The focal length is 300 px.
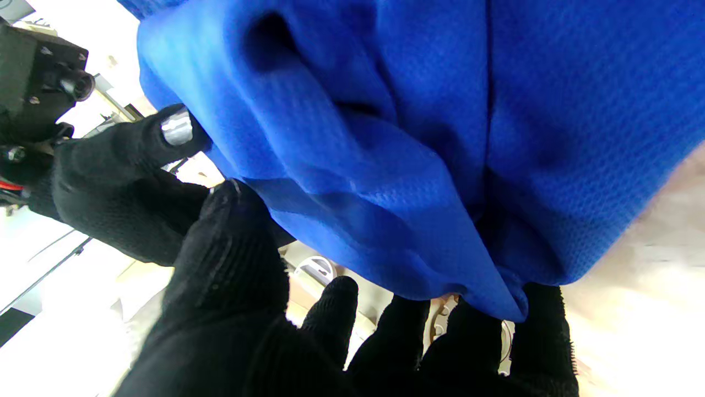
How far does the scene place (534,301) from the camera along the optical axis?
0.103 metres

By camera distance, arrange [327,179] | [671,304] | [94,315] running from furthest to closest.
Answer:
[94,315] > [671,304] > [327,179]

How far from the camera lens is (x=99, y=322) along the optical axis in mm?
713

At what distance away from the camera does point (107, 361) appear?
633mm

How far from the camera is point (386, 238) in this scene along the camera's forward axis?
0.080m

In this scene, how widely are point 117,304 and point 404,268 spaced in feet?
3.003

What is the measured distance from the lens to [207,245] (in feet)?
0.217

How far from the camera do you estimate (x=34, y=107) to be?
0.160m

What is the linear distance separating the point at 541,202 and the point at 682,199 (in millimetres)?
42

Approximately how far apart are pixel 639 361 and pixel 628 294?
0.065 metres

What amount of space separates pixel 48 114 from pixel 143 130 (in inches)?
3.85

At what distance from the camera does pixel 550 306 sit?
0.101 meters

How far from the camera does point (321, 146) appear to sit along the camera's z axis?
60 millimetres

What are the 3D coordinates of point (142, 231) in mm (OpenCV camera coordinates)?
(-119, 15, 167)

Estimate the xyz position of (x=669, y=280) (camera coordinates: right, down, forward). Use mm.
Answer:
(104, 26, 98)

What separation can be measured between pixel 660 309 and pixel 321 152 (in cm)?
14.0

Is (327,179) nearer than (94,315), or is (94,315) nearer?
(327,179)

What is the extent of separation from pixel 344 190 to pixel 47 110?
0.206 m

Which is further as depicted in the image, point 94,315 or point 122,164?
point 94,315

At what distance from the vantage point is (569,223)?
6.8 centimetres

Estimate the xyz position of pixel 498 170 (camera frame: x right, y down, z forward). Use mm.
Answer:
(35, -8, 74)

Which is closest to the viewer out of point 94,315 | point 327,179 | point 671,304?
point 327,179
